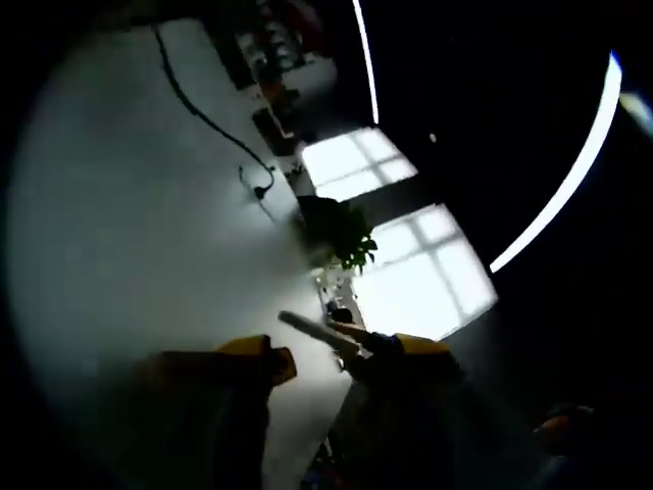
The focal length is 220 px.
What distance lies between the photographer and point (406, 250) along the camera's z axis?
9.513ft

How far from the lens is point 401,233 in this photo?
3.012 metres

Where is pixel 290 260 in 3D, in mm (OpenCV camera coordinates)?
(-127, 55, 634)

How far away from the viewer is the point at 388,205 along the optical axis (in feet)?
10.477

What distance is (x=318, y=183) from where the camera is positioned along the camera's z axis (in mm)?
3693

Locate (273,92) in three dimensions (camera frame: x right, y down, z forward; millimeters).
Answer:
(-765, -1962, 2209)

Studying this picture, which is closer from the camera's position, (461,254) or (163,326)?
(163,326)

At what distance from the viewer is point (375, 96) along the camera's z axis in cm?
335.2

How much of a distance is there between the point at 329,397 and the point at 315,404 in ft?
0.375

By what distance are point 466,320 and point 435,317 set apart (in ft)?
1.657

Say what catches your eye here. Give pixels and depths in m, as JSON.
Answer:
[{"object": "potted plant", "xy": [342, 235], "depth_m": 1.096}]

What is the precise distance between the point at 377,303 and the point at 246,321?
2629 millimetres

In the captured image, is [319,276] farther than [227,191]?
Yes

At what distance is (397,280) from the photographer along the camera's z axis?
2763 millimetres

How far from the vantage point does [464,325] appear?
2360 millimetres

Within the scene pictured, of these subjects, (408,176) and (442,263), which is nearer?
(442,263)

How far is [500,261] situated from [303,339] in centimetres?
268.4

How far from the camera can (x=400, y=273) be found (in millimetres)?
2791
